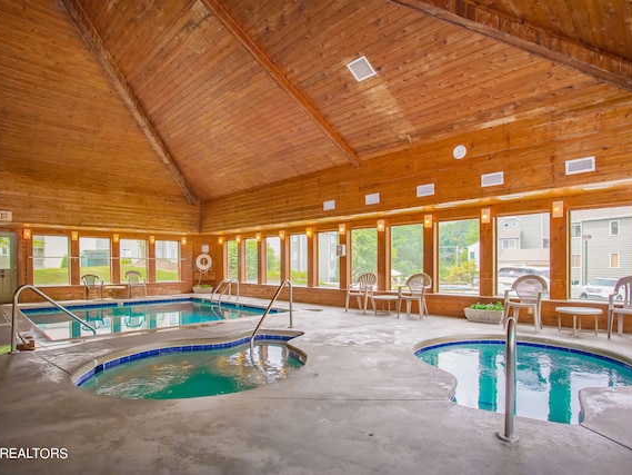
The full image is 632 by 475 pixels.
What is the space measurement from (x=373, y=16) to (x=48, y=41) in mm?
6599

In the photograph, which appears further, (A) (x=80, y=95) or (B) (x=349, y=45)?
(A) (x=80, y=95)

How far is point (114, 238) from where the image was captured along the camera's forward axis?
13188 millimetres

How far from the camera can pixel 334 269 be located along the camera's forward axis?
10.6m

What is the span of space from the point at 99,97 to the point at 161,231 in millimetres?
5213

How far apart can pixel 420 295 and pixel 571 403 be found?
4344mm

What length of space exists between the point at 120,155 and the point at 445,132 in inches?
357

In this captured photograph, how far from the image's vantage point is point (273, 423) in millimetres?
2703

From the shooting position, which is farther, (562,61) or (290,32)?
(290,32)

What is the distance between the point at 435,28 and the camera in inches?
216

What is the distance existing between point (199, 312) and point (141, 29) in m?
6.69

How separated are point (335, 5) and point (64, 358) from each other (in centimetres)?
597

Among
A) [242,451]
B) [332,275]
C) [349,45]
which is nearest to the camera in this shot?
[242,451]

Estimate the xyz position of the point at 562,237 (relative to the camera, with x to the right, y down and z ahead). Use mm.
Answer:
(4390, 1, 6749)

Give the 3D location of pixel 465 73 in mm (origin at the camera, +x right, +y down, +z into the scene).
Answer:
(2347, -2553, 5961)

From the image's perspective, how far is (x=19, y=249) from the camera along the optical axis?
1144 centimetres

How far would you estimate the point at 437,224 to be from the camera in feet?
27.7

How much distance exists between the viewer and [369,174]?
869 cm

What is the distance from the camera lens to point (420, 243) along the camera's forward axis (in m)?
8.79

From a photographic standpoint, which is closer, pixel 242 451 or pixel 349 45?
pixel 242 451

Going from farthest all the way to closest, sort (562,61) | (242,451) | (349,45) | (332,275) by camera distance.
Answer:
(332,275) → (349,45) → (562,61) → (242,451)

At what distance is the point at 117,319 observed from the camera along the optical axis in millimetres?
9043

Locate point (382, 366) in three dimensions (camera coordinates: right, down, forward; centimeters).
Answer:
(72, 140, 415)
